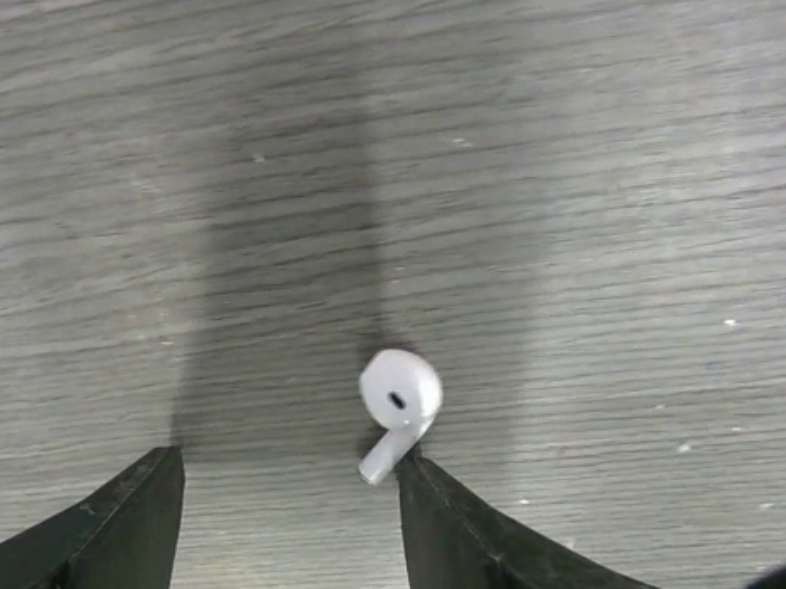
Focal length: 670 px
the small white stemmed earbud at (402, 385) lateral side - right
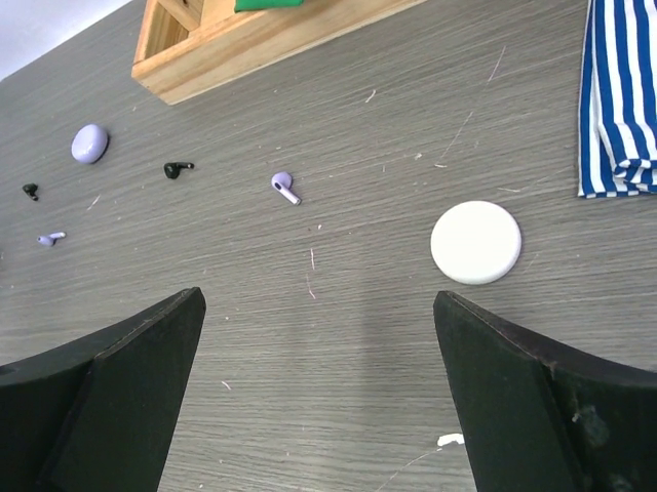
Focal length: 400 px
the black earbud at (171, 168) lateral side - left
